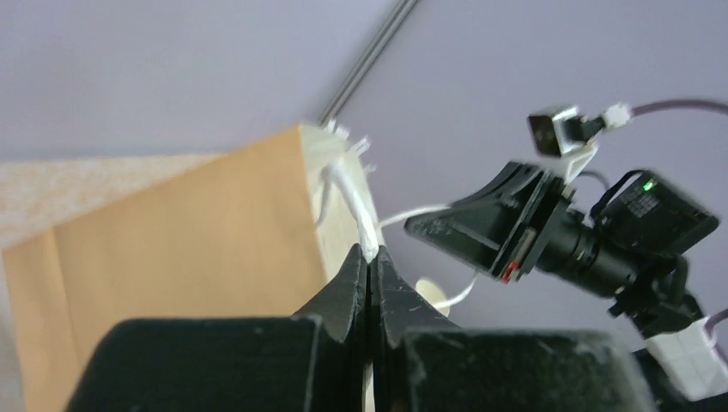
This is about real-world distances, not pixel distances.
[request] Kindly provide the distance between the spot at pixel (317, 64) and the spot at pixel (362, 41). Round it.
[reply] ~0.13 meters.
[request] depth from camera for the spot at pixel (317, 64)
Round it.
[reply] ~0.85 meters.
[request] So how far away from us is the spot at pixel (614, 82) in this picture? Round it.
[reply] ~0.68 meters.
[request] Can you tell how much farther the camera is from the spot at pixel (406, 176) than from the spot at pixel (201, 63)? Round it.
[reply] ~0.31 meters.
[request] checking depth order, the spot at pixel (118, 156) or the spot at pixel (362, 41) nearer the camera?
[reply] The spot at pixel (118, 156).
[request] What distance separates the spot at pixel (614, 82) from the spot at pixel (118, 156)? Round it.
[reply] ~0.93 meters.
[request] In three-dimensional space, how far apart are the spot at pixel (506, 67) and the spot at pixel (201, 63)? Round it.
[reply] ~0.60 meters.
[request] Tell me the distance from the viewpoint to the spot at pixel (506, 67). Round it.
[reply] ~0.78 meters.
